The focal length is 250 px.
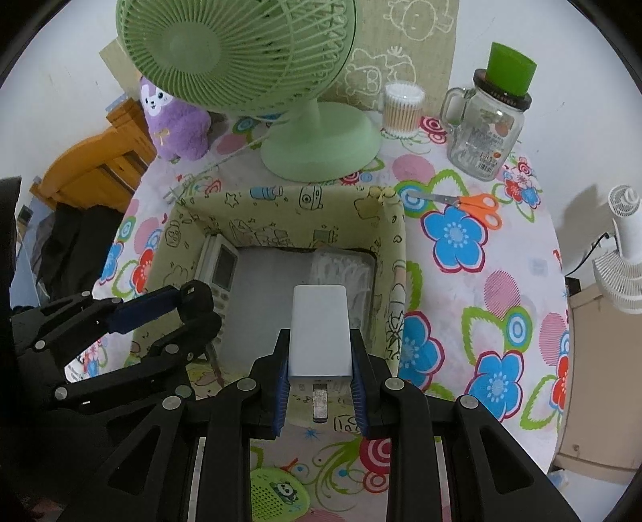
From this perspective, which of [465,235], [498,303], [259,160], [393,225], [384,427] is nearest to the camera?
[384,427]

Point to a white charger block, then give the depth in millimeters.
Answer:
(320, 333), 100 millimeters

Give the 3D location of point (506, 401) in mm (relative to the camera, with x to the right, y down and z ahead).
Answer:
(193, 131, 175)

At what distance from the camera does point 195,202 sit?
19.1 centimetres

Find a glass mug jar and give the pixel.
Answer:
(488, 129)

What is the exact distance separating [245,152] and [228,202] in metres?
0.202

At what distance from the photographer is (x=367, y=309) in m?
0.209

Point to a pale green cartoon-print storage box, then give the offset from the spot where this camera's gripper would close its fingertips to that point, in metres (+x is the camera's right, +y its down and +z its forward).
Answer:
(289, 209), offset (-0.024, -0.087, 0.056)

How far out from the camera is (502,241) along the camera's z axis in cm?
23.2

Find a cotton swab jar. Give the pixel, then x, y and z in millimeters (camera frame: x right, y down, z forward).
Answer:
(402, 109), at (110, -217, 259)

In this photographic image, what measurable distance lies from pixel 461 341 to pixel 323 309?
17.6 centimetres

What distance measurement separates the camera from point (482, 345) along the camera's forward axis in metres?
0.200

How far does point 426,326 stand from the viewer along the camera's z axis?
21.8cm

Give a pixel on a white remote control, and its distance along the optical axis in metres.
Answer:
[219,273], 0.226 metres

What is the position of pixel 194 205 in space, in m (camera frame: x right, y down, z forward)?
(-0.112, -0.062, 0.194)

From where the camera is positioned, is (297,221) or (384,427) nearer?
(384,427)

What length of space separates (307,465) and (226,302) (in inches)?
7.27

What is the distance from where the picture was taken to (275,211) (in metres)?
0.191

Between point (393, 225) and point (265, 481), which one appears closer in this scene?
point (393, 225)

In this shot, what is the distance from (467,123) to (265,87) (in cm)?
22.5

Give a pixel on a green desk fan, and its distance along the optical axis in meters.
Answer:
(281,80), 0.137 meters

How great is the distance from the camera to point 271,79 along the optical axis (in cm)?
13.4

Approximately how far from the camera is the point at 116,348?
0.257 metres
